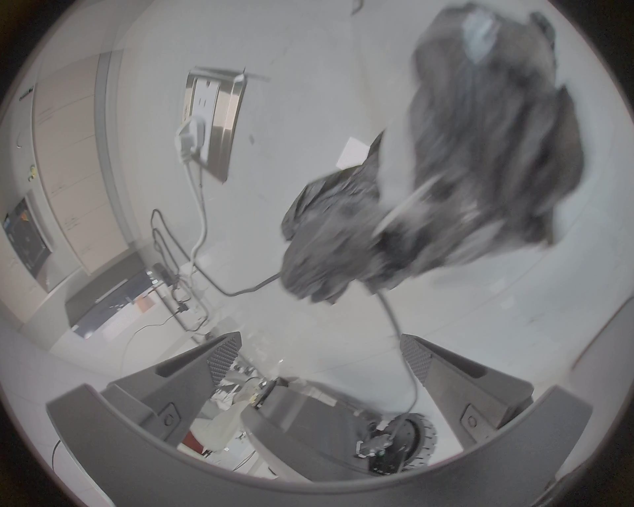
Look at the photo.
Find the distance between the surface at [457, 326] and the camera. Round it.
13 centimetres
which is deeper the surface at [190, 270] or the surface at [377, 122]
The surface at [190, 270]
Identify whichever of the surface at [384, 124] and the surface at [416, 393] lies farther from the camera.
The surface at [416, 393]
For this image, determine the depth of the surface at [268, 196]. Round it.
16 centimetres
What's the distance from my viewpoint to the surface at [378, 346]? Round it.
20 centimetres
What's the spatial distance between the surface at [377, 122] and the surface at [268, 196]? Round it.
11 centimetres
